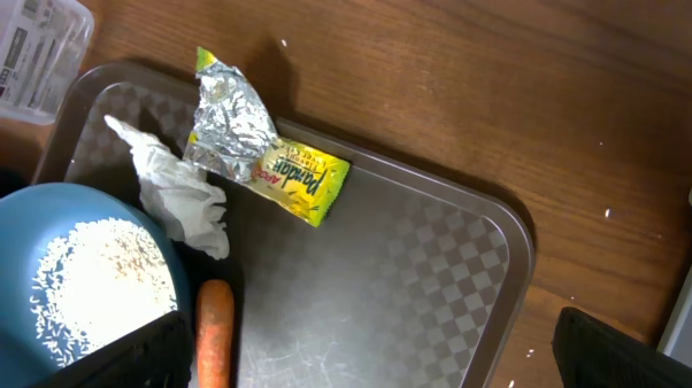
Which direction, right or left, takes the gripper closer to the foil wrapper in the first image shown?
left
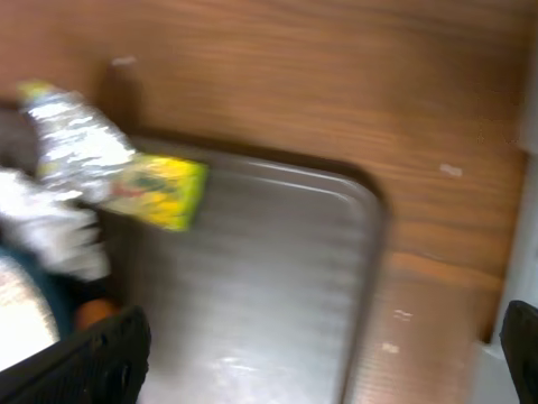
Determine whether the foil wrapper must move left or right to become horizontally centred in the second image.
right
